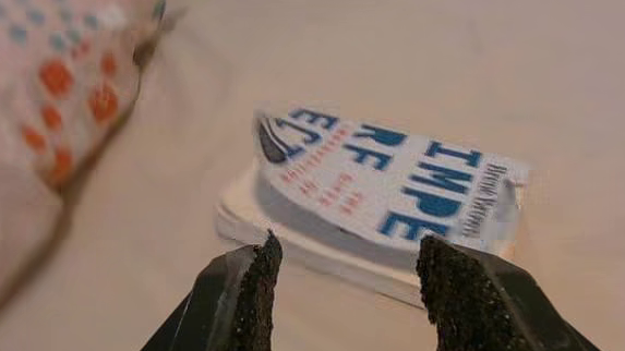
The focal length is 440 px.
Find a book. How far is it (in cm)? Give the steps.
Position in the image: (350, 192)
Edge pixels: (241, 176), (512, 243)
Size in the image = √((512 − 241)² + (243 − 176)²) = 279 px
True size ≈ 20.4 cm
Depth = focal length × true size ÷ size in the image = 440 × 20.4 ÷ 279 = 32.2 cm
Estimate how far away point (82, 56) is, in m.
0.392
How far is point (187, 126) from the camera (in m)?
0.443
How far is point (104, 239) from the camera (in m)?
0.344
